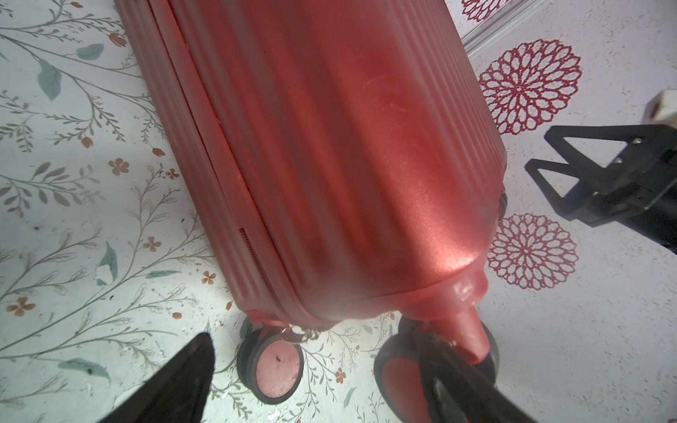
the wheel located at column 269, row 359 left-right offset relative to the gripper = Left 4.9 centimetres
end effector move to the suitcase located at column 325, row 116 (L/R, U/D, F/B) = Right 0.1 centimetres; up 7.5 centimetres; forward 5.4 centimetres
